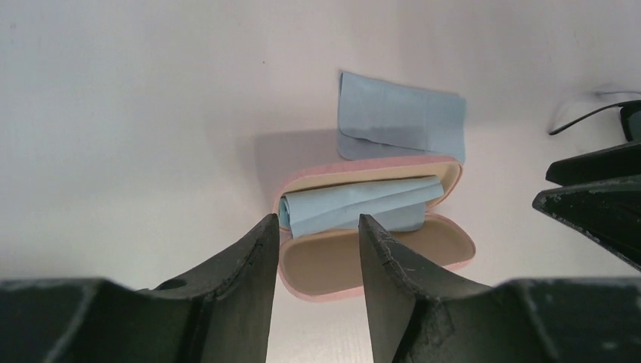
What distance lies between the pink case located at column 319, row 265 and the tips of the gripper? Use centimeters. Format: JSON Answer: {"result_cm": 9.2}
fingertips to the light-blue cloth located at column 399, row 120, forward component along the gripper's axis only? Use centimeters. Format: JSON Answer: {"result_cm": 15.6}
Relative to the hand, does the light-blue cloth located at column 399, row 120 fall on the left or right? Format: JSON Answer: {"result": "right"}
